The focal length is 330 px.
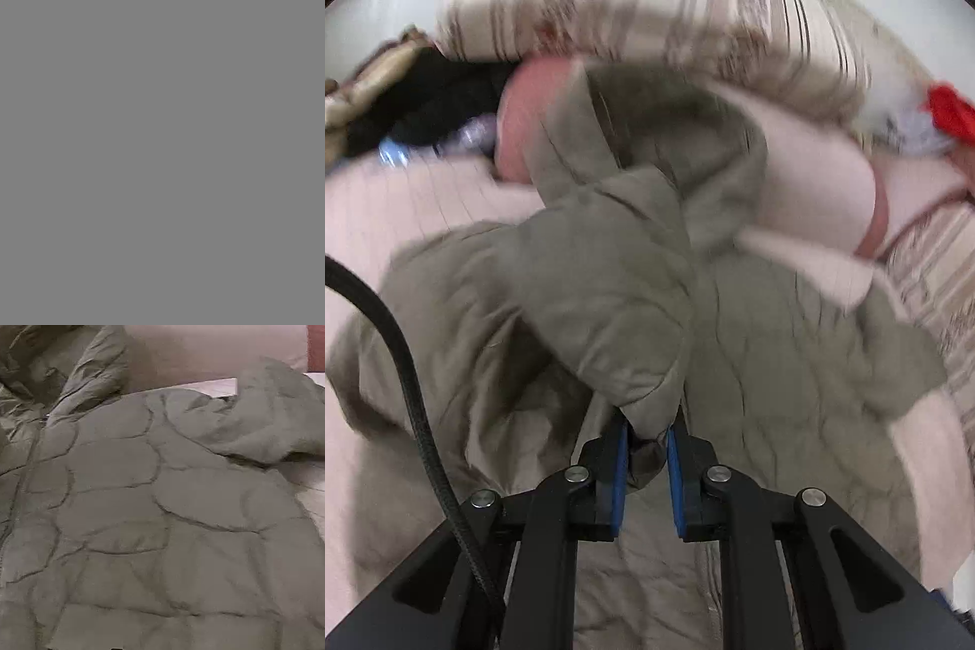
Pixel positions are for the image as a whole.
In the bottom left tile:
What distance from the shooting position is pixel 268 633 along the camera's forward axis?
6.48 inches

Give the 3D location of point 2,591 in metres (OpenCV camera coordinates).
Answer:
(-0.133, 0.074, 0.234)

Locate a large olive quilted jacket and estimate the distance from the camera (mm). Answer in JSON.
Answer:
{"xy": [146, 542], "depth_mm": 244}

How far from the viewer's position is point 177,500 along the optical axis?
28.3cm

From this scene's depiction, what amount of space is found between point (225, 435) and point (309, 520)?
148 mm

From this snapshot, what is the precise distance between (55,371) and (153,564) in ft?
1.50

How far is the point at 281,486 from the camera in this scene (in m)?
0.26

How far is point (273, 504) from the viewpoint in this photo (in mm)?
238

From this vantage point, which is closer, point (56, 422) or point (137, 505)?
point (137, 505)

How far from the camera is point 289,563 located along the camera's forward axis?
0.19 m

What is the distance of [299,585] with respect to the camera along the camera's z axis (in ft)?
0.59

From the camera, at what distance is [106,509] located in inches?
11.39

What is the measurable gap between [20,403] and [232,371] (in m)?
0.39

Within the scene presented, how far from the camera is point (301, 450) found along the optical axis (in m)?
0.29

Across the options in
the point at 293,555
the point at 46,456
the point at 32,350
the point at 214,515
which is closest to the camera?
the point at 293,555

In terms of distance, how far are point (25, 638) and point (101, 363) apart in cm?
42.2

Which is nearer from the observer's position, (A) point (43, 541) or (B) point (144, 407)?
(A) point (43, 541)

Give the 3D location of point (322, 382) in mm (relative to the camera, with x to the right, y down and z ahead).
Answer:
(297, -222, 569)
